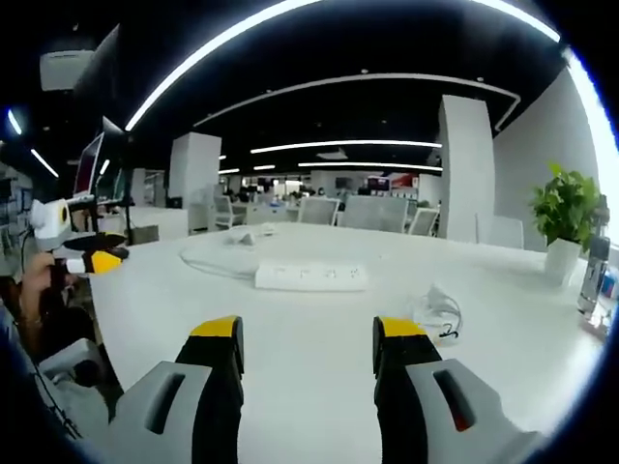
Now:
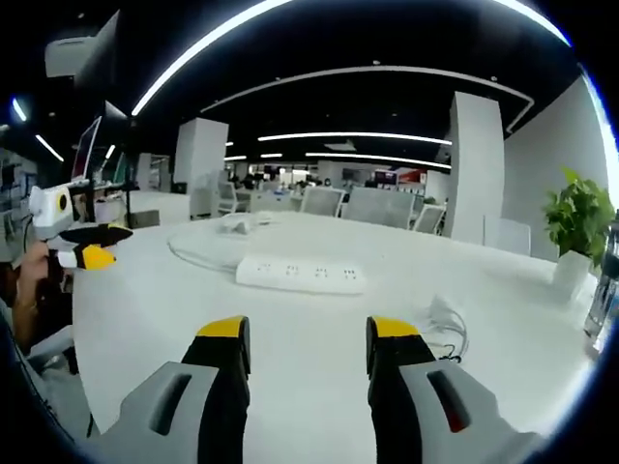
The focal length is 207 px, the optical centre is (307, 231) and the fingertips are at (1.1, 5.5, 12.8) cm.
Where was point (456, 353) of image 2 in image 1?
[453, 329]
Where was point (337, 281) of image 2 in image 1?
[344, 280]
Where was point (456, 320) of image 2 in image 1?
[451, 304]
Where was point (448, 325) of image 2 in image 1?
[444, 308]
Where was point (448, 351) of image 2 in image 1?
[446, 329]
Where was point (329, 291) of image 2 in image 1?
[338, 289]
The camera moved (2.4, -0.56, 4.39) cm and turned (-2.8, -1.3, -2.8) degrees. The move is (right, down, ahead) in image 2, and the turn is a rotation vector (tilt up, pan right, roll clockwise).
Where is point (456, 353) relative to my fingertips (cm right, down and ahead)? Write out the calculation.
In image 1: (453, 329)
Lens distortion: too large to triangulate
Estimated depth ≈ 15.0 cm
Right of the camera ≈ 16.1 cm
Down from the camera ≈ 13.2 cm
Offset = (right, down, depth) - fingertips = (16.1, 13.2, 15.0) - (1.1, 5.5, 12.8) = (15.0, 7.7, 2.2) cm
Would the fingertips close on that exact spot? no
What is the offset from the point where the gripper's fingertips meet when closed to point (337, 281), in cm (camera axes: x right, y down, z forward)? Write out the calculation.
In image 1: (344, 280)
Lens distortion: small
With the camera's turn undone = (344, 280) rotated by (2.8, 1.3, 2.8) degrees = (346, 271)
Shift in y = 271 - 281 = -10 px
Pixels from centre = 271 - 231 = 40 px
Depth = (focal length × move down - pixels from centre × move ahead) / shift = (207 × (-0.56) - 40 × 4.39) / (-10) = (-115.92 - 175.6) / (-10) = -291.52 / (-10) = 29.2 cm
Right of the camera ≈ 4.3 cm
Down from the camera ≈ 7.3 cm
Offset = (right, down, depth) - fingertips = (4.3, 7.3, 29.2) - (1.1, 5.5, 12.8) = (3.2, 1.8, 16.4) cm
Would the fingertips close on that exact spot? no
